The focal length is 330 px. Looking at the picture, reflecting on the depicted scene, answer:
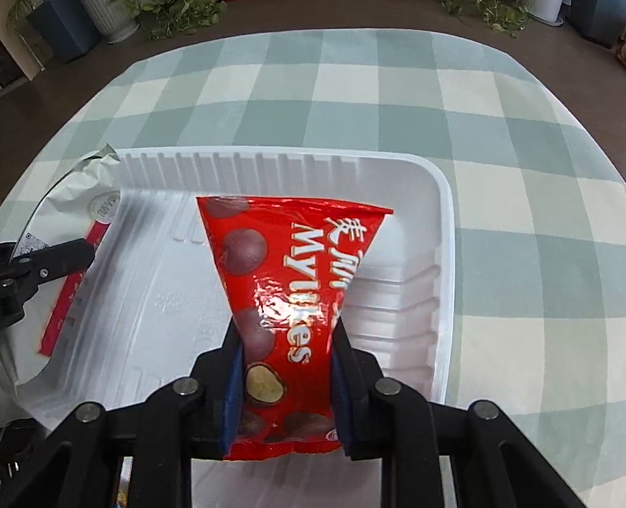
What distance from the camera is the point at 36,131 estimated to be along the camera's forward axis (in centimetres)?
125.8

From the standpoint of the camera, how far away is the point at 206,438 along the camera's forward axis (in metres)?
0.06

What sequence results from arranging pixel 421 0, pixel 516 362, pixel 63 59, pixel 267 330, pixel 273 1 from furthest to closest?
pixel 63 59 > pixel 273 1 > pixel 421 0 > pixel 516 362 > pixel 267 330

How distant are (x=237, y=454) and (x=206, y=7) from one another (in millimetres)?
1955

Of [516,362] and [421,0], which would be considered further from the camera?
[421,0]

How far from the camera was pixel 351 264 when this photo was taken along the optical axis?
111 mm

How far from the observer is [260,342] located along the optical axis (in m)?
0.10

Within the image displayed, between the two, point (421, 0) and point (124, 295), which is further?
point (421, 0)

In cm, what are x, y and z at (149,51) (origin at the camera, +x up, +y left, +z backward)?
(106.4, 83.7, -133.9)

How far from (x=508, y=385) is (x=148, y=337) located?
0.20 metres

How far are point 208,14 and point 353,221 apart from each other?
1.86 m

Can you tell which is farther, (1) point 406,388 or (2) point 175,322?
(2) point 175,322

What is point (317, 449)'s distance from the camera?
110mm

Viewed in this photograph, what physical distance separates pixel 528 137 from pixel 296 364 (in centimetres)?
23.8

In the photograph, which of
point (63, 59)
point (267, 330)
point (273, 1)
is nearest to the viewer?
point (267, 330)

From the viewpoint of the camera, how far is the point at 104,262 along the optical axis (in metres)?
0.20

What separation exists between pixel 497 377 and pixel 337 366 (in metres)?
0.11

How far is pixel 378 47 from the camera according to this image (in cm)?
26.5

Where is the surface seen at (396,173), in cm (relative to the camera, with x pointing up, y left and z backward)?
(4.4, -4.7, -17.4)

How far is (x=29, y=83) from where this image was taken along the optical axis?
5.502ft

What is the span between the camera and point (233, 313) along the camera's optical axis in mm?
101

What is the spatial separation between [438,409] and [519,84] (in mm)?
290

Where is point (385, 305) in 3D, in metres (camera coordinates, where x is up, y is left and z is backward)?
(-0.026, -0.037, -0.165)
